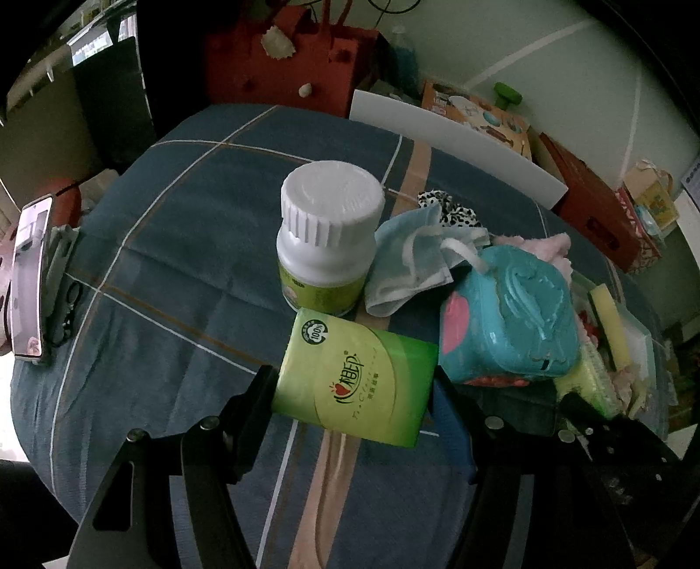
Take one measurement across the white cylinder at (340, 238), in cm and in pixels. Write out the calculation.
Physical size: about 5.1 cm
Edges: (279, 229), (375, 244)
Apparent size = sqrt((375 - 279)^2 + (244 - 229)^2) = 97 px
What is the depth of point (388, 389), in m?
0.100
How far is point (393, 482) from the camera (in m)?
0.151
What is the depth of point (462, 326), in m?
0.160
